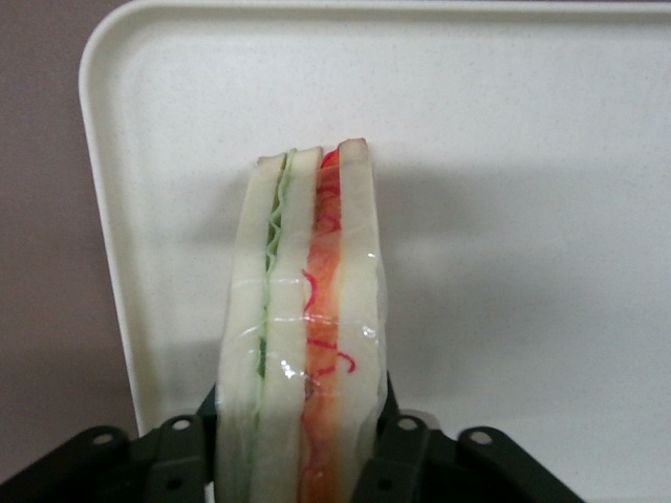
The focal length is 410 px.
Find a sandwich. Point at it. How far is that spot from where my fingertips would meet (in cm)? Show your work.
Where the fingertips would meet: pixel (308, 387), depth ≈ 16.3 cm
Sandwich: pixel (305, 347), depth ≈ 11.1 cm
Ahead = object depth - fingertip depth = 11.1 - 16.3 = -5.2 cm
Right of the fingertips ≈ 0.3 cm
Down from the fingertips ≈ -2.8 cm
Distance = √(ahead² + right² + down²) = √((-5.2)² + 0.3² + (-2.8)²) = 5.9 cm
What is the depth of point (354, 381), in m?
0.109
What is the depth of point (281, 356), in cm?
11.1
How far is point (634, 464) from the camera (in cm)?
22.8
